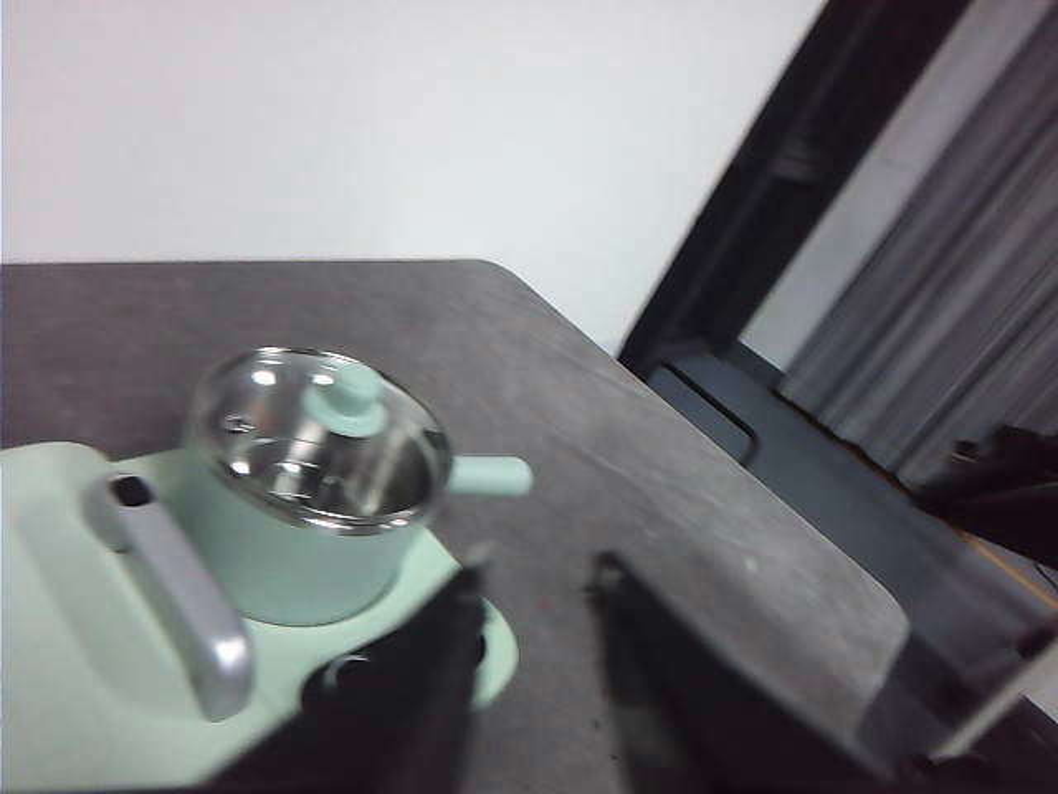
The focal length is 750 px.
Q1. Can you estimate how long the lid seen at 306,430 is (inches)?
A1. 6.1

Q2. For a two-finger grasp, how wide is the lid seen at 306,430 (inches)?
A2. 4.1

Q3. how far apart the chrome handle seen at 204,627 and the lid seen at 306,430
Give it in inches.
A3. 5.5

